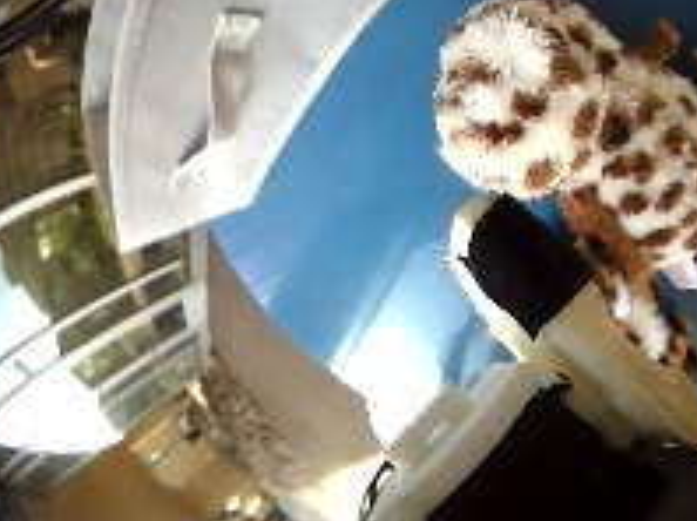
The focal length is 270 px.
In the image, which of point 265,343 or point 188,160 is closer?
point 188,160

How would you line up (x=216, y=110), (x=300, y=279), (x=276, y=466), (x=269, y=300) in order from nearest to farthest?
(x=216, y=110)
(x=300, y=279)
(x=269, y=300)
(x=276, y=466)

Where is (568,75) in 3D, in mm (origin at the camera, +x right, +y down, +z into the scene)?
(64, -56, 51)

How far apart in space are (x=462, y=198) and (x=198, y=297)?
3.186 m

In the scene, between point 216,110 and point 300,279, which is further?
point 300,279

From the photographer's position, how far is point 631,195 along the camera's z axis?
0.192ft

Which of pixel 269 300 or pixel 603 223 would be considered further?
pixel 269 300

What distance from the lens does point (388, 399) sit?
1.113 ft

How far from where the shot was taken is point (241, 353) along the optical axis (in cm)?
302.9

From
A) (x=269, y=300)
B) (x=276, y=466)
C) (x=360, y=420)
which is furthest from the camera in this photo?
(x=276, y=466)

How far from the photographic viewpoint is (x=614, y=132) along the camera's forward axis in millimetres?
53

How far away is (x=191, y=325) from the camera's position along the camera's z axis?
3.105 metres

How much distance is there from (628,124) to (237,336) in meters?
3.176

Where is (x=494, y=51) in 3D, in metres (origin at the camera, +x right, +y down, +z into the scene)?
(0.042, -0.065, 0.059)

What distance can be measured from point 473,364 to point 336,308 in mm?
162

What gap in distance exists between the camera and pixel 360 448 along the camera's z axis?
91.11 inches

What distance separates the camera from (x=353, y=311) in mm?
297

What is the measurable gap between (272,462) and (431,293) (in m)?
6.392

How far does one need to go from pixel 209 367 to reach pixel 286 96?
201.19 inches

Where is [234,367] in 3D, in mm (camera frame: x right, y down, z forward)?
(-1615, 1482, 3547)

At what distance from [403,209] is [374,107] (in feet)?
0.270

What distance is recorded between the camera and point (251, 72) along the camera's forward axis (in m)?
0.146

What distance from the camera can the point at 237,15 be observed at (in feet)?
0.323
